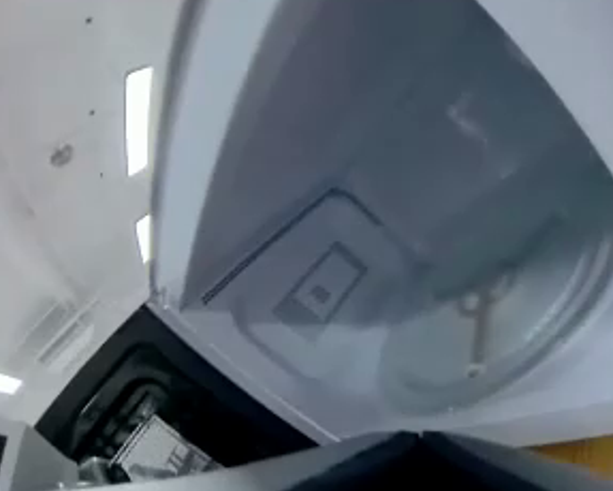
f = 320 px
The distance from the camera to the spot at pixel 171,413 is 26.3 centimetres.
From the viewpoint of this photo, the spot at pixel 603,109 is 4.7 centimetres away.
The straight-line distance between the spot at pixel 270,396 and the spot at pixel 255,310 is 8.1 centimetres.
